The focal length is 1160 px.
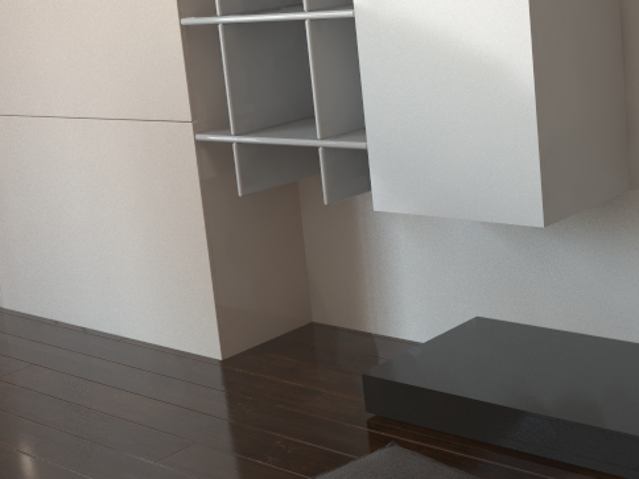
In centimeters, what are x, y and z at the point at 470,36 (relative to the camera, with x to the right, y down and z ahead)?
(33, -44, 250)

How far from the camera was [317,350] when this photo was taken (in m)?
3.39

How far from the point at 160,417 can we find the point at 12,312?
131 centimetres

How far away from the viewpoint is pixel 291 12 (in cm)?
288

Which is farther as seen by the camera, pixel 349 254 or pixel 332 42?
pixel 349 254

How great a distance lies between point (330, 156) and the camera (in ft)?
9.59

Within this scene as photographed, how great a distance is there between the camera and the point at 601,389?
259cm

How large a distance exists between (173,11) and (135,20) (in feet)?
0.57

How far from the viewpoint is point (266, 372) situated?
3.25 metres

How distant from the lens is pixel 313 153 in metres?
3.34

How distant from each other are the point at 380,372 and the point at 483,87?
765 mm

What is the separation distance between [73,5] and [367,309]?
4.14ft

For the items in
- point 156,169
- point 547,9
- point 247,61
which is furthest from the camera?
point 156,169

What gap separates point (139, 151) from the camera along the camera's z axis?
3419 mm

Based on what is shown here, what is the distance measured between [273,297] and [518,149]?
1228 millimetres

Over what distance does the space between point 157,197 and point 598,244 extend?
130 centimetres

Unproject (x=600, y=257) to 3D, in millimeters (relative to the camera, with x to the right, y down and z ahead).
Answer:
(698, 46, 2869)

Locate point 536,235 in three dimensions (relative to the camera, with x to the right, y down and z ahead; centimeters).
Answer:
(56, -1, 298)

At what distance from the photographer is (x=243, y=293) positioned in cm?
343

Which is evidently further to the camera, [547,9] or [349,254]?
[349,254]

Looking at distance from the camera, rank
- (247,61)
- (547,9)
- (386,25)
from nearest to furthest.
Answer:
1. (547,9)
2. (386,25)
3. (247,61)

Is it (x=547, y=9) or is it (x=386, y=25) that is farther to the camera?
(x=386, y=25)

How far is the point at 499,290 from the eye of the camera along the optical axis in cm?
311
